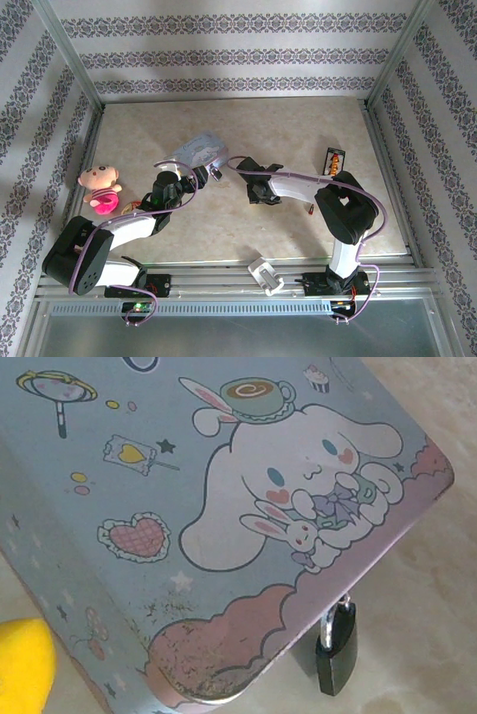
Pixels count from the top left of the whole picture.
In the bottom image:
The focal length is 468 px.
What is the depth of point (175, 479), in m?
0.146
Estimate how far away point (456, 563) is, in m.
0.310
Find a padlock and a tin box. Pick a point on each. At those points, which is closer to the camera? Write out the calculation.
Padlock: at (337, 655), depth ~ 19.5 cm
Tin box: at (206, 484), depth ~ 15.1 cm
Depths: 15.1 < 19.5
Answer: tin box
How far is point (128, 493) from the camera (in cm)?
13.5
